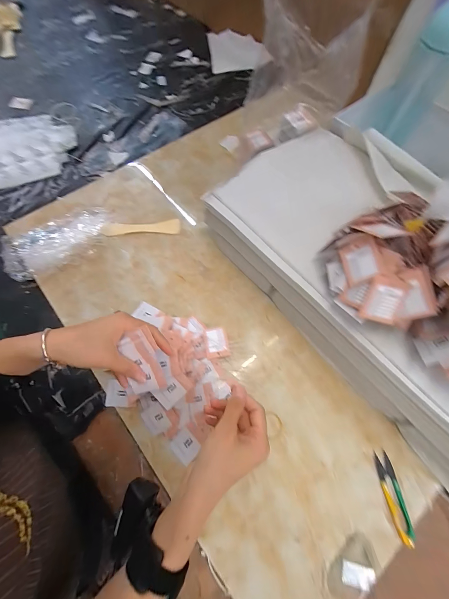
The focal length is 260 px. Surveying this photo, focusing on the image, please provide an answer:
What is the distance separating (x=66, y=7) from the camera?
1072mm

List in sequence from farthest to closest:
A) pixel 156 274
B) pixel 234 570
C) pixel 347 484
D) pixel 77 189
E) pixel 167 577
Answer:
pixel 77 189
pixel 156 274
pixel 347 484
pixel 234 570
pixel 167 577

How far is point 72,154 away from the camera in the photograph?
615 millimetres

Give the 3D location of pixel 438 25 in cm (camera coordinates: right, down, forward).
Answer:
(33.1, -42.4, 39.7)

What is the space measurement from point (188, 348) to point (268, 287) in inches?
6.63

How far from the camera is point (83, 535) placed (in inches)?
13.98

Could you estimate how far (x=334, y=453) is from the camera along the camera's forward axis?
0.37m

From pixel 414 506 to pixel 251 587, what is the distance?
242mm

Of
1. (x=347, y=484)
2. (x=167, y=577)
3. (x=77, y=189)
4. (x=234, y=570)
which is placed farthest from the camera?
(x=77, y=189)

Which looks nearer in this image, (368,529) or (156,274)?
(368,529)

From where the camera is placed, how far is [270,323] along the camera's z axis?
44.4 centimetres

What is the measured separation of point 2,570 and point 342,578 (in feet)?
1.20

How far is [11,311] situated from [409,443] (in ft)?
2.23

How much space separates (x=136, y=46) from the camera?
82.7 cm

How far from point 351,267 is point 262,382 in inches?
8.58

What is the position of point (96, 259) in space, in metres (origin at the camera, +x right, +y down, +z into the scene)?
(-0.240, -0.075, 0.482)

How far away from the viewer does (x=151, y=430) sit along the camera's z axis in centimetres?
37.3

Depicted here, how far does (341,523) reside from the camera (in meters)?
0.34

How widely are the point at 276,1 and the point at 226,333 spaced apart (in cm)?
44.7

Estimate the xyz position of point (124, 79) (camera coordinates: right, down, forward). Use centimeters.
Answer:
(-29.5, -64.9, 76.0)

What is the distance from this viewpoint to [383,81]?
55.4 centimetres

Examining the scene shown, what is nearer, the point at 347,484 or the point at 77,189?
the point at 347,484

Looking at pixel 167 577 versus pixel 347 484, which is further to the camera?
pixel 347 484
